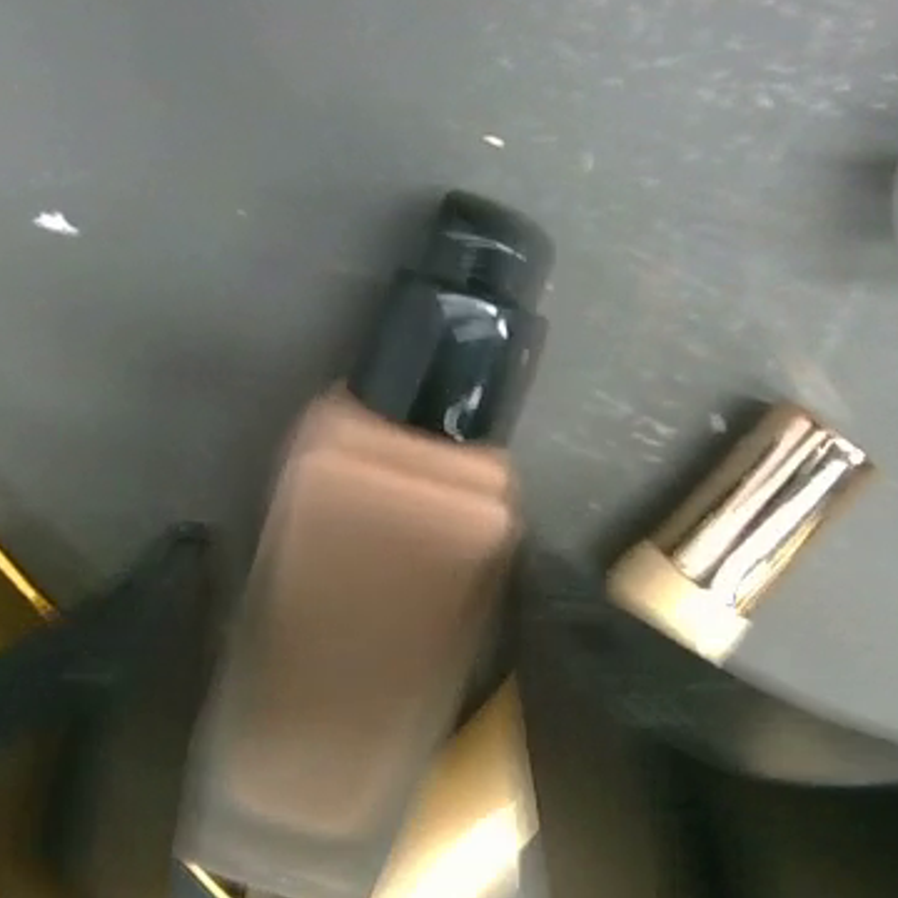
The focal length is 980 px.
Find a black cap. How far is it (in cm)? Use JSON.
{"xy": [445, 367], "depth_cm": 12.8}
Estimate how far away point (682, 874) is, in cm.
6.4
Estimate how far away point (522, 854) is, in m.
0.168
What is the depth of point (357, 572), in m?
0.127
